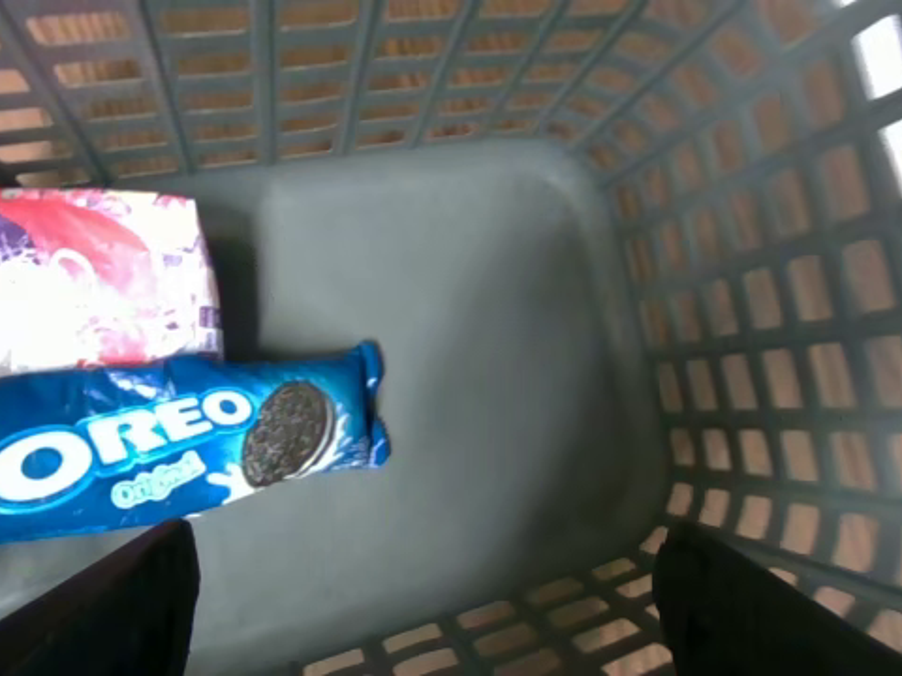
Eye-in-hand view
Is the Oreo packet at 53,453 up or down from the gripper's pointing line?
Down.
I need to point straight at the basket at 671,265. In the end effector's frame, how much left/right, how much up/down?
Right 12.6 centimetres, down 3.0 centimetres.
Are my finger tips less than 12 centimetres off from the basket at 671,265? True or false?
False.
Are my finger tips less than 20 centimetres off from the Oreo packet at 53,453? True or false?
True.
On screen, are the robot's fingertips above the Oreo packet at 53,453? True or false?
False.
